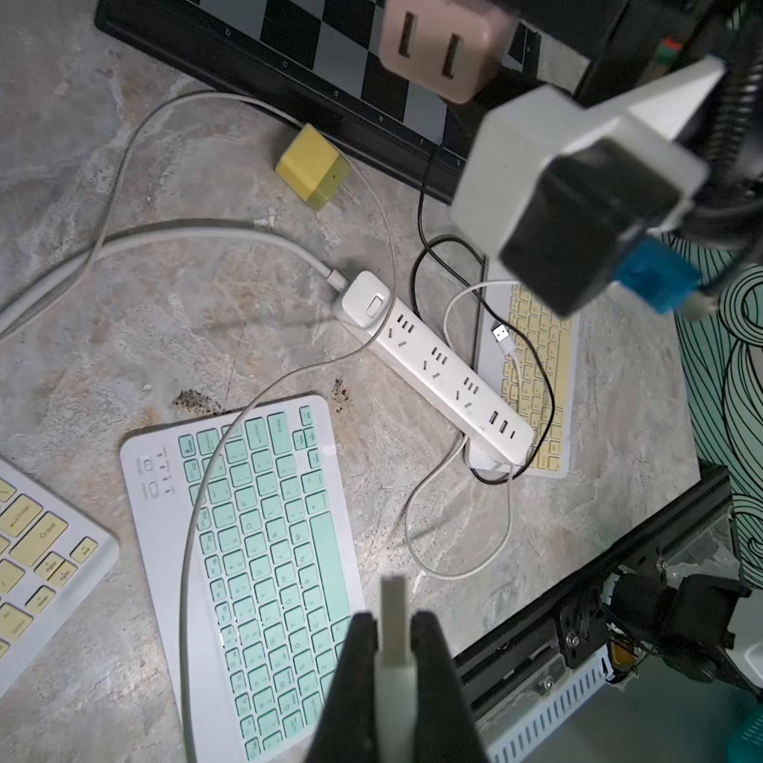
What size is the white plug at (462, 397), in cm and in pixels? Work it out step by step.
Physical size: about 22.3 cm
Edges: (347, 288), (525, 457)
Size in the image = sqrt((525 - 347)^2 + (457 - 288)^2) = 245 px
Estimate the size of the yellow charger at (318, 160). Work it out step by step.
Physical size: about 4.4 cm
Edges: (293, 189), (332, 145)
Size in the image = sqrt((332 - 293)^2 + (189 - 145)^2) = 59 px
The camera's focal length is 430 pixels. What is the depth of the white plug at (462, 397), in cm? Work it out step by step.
Distance from the camera = focal length * physical size / size in the image = 430 * 22.3 / 245 = 39.1 cm
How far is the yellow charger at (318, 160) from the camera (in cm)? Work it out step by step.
Distance from the camera = focal length * physical size / size in the image = 430 * 4.4 / 59 = 32.1 cm
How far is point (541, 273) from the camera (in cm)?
12.1
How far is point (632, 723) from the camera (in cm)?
53.4
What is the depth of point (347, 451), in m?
0.36
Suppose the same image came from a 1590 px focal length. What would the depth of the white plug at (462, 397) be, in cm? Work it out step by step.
Distance from the camera = focal length * physical size / size in the image = 1590 * 22.3 / 245 = 144.7 cm
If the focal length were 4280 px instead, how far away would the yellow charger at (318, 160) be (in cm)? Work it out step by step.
Distance from the camera = focal length * physical size / size in the image = 4280 * 4.4 / 59 = 319.2 cm
